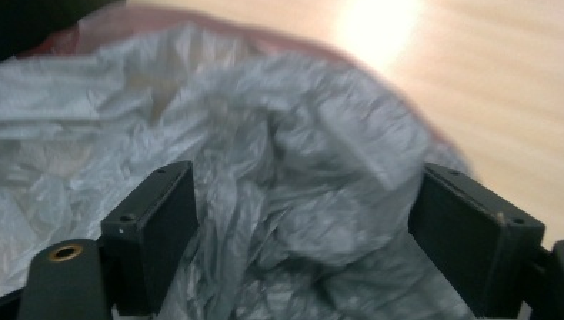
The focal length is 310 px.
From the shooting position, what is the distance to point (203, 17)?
0.198 meters

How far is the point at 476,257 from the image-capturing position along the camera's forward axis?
7.0 centimetres

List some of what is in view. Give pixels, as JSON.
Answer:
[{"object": "bag", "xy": [272, 173]}]

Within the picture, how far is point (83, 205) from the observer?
0.130 meters

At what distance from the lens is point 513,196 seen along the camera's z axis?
14.6 cm

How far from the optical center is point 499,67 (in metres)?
0.183

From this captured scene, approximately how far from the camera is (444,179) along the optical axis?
8.5 centimetres

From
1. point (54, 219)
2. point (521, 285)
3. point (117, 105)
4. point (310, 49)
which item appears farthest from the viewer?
point (310, 49)

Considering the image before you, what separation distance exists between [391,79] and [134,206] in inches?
6.12

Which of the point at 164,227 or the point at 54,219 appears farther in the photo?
the point at 54,219

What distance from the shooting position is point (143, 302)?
0.067 metres

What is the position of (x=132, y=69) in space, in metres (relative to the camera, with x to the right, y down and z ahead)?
(-0.083, -0.050, 0.170)

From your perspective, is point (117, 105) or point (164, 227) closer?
point (164, 227)

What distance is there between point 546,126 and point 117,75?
0.753 feet

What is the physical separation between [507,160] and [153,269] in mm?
166

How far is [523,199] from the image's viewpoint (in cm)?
14.5

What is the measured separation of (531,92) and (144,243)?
0.208 meters

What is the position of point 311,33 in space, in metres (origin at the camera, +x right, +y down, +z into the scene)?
(0.019, -0.080, 0.195)
